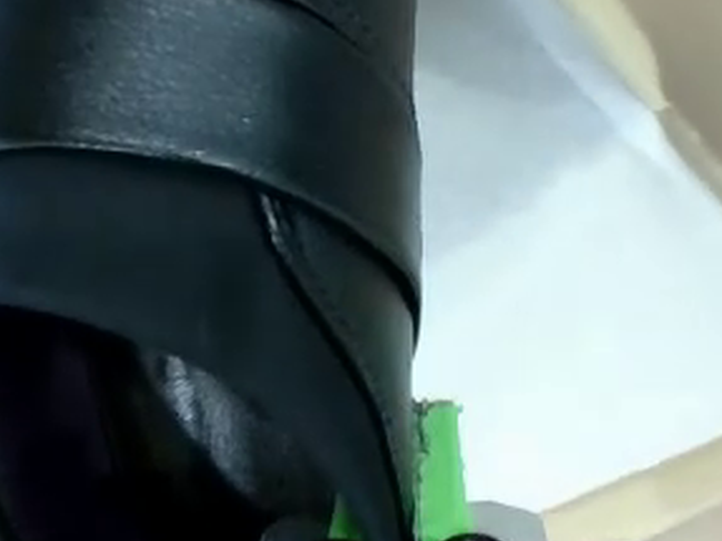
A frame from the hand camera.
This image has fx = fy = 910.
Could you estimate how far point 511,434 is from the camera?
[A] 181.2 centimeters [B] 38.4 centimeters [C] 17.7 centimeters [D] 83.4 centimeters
[B] 38.4 centimeters

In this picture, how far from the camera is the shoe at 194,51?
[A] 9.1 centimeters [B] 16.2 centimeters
[A] 9.1 centimeters

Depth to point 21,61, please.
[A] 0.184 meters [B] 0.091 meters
[B] 0.091 meters

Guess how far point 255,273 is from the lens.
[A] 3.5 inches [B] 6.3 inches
[A] 3.5 inches

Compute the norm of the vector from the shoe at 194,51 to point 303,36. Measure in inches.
0.5 inches

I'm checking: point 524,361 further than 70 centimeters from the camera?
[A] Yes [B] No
[B] No

